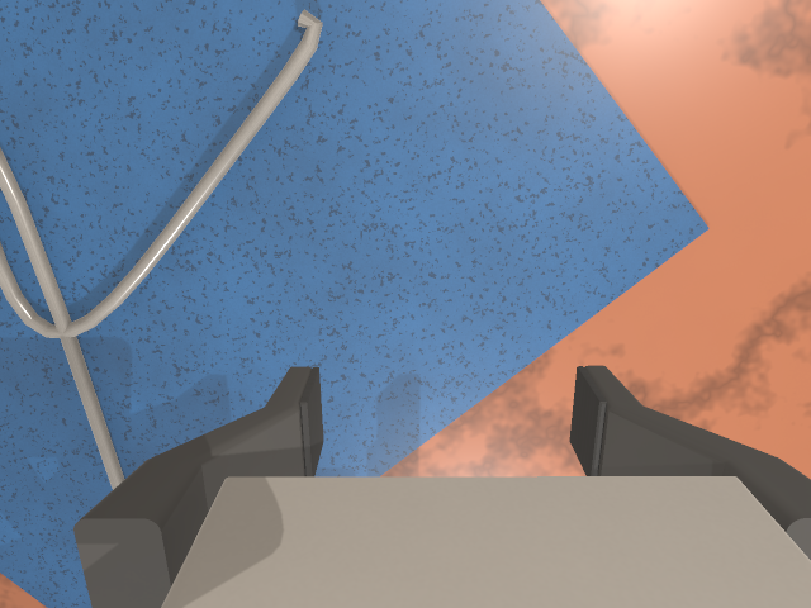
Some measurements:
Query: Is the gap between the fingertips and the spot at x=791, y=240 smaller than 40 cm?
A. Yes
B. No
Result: A. Yes
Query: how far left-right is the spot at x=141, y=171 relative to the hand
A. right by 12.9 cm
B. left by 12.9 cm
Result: B. left by 12.9 cm
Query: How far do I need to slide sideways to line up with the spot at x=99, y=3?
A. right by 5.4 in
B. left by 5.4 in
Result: B. left by 5.4 in
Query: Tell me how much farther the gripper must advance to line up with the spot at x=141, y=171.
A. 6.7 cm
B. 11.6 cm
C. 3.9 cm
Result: B. 11.6 cm
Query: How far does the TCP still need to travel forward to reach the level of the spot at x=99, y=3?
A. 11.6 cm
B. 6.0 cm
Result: A. 11.6 cm
